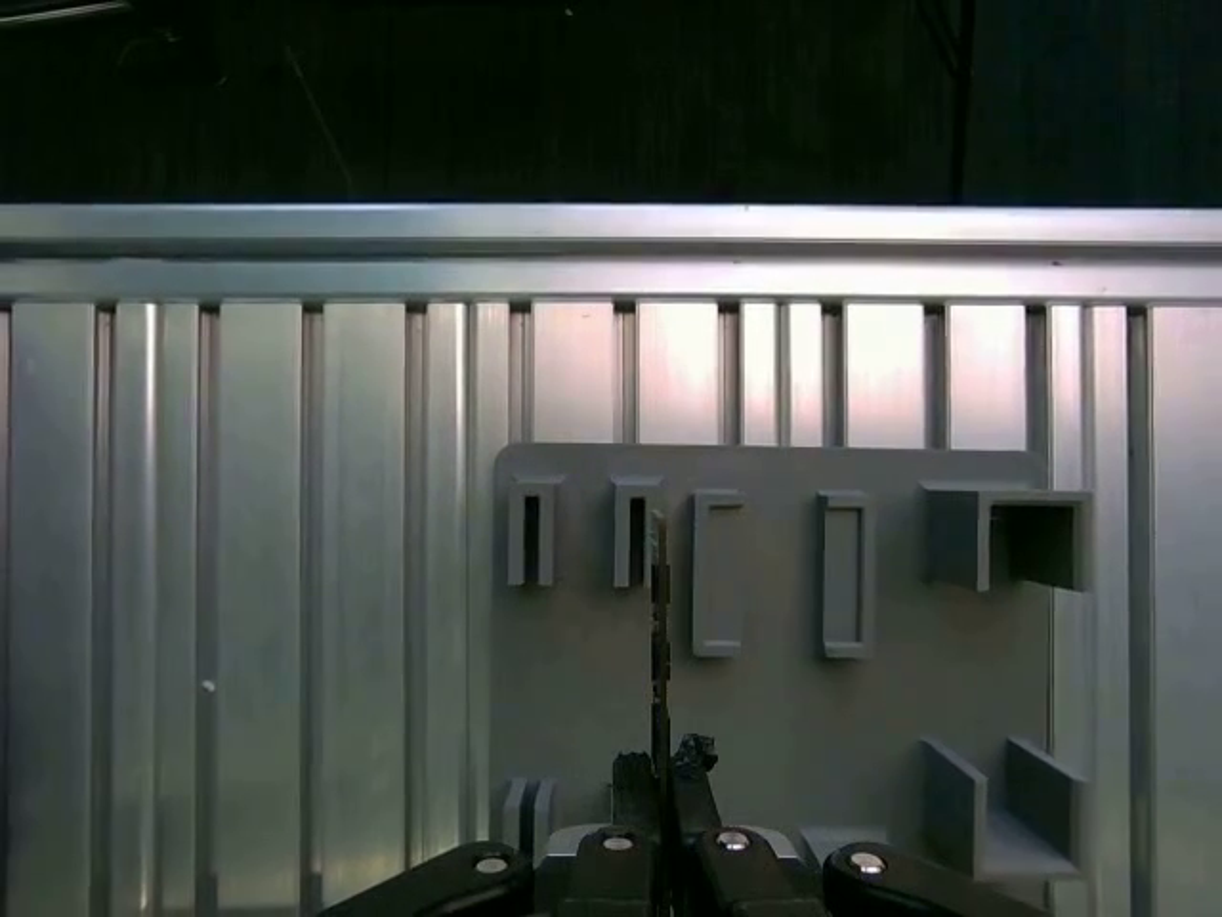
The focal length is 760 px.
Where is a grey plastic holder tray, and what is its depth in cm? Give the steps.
Location: (860, 625)
Edge pixels: (492, 650), (1048, 666)
Size in pixels = √((1048 - 492)² + (666 - 650)²) = 556 px
True size ≈ 20.7 cm
Distance from the camera = focal length × true size / size in pixels = 760 × 20.7 / 556 = 28.3 cm
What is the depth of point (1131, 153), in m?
1.138
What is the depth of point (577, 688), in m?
0.279
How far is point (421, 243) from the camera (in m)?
0.288
